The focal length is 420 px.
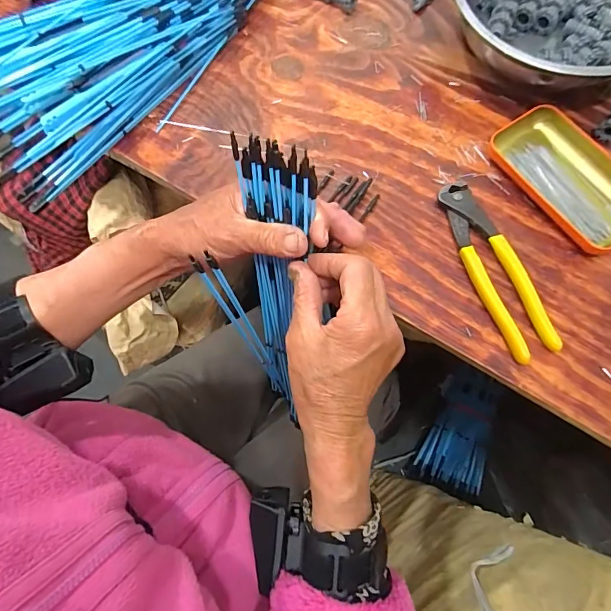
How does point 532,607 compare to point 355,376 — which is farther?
point 532,607

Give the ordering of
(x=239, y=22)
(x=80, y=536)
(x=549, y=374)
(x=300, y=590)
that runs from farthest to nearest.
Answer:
(x=239, y=22)
(x=549, y=374)
(x=300, y=590)
(x=80, y=536)

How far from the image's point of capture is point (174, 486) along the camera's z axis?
377mm

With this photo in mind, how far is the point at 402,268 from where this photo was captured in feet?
1.232

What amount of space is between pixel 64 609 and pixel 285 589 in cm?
13.7

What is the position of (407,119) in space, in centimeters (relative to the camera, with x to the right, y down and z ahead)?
(10.4, -18.8, 42.9)

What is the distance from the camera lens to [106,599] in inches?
8.00

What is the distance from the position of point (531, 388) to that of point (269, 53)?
1.414ft

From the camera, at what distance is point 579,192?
39.3 centimetres

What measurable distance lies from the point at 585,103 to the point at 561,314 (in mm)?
243

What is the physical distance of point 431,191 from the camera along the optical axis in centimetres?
40.1

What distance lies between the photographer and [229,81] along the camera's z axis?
1.506 feet

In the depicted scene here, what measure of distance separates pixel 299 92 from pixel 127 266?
0.857 ft

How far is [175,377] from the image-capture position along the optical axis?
0.568 metres

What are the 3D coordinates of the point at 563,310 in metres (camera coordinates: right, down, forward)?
(0.219, 0.004, 0.360)

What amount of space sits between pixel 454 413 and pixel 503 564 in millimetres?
527

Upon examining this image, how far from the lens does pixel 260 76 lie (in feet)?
1.503

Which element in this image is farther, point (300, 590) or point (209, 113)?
point (209, 113)

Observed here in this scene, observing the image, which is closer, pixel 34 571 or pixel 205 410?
pixel 34 571

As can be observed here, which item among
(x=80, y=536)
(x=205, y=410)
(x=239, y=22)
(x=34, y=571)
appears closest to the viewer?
(x=34, y=571)

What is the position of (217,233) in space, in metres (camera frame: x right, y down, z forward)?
(-0.064, -0.052, 0.307)

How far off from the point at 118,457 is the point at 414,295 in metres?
0.300

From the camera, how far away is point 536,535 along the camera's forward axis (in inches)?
20.20
